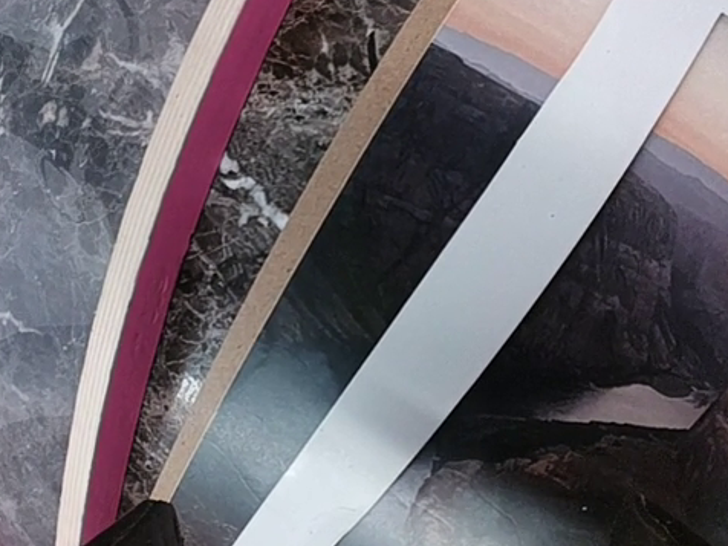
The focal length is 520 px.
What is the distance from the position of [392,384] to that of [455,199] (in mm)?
49

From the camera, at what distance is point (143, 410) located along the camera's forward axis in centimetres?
17.1

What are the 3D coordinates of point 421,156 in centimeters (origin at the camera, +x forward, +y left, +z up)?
(12.9, -1.4, 2.9)

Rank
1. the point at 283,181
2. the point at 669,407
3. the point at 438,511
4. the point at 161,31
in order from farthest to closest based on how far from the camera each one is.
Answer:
1. the point at 161,31
2. the point at 283,181
3. the point at 438,511
4. the point at 669,407

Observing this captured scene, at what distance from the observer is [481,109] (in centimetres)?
12.4

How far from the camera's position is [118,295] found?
15.1 centimetres

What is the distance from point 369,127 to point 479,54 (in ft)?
0.114

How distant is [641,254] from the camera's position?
0.358 ft

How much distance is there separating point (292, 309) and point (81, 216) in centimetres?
10.9

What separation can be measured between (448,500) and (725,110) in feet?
0.394

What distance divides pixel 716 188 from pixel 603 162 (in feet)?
0.094

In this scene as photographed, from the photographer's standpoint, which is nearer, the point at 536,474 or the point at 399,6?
the point at 536,474

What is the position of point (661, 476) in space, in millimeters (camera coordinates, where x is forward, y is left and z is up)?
(105, -71, -49)

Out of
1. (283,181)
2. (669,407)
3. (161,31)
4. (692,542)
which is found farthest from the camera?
(161,31)

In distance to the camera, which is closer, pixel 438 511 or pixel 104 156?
pixel 438 511

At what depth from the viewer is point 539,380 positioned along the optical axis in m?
0.117

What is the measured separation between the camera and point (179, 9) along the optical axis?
0.172 m

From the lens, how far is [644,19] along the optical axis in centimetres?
10.8

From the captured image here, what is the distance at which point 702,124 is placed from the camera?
0.103 metres

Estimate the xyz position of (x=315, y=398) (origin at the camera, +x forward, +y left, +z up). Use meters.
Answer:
(0.140, 0.013, -0.034)

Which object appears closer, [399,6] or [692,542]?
[692,542]

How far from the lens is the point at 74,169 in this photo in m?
0.192

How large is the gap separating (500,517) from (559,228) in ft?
0.241
